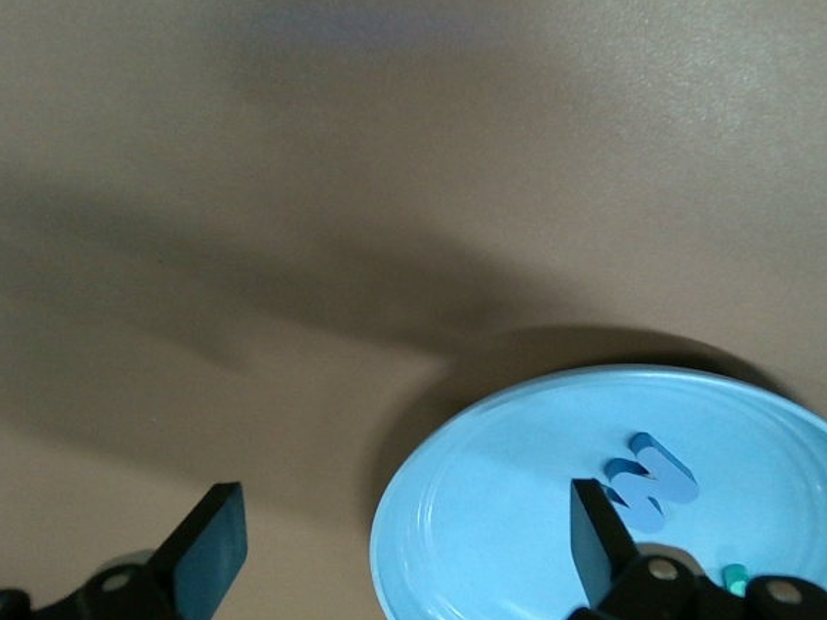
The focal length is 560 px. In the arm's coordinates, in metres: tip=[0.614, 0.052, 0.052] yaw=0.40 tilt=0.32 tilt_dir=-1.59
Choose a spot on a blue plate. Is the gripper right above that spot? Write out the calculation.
Blue plate: pixel (793, 501)
Where the gripper would land: (434, 386)
Offset right in the image ~ 0.139 m
Offset up in the image ~ -0.041 m
Image right, in the arm's axes = (cos(yaw), sin(yaw)) = (cos(0.40), sin(0.40)) = (0.921, 0.389)
Image up, in the arm's axes = (-sin(yaw), cos(yaw)) = (-0.389, 0.921)
Move = offset right * image right + offset up * image up = 0.139 * (0.921, 0.389) + (-0.041) * (-0.389, 0.921) = (0.144, 0.016) m
New position = tip + move = (0.614, 0.052) + (0.144, 0.016) = (0.758, 0.068) m
Length of the move = sqrt(0.144**2 + 0.016**2) = 0.145 m
Lined up (within 0.02 m)? 0.145 >= 0.02, so no
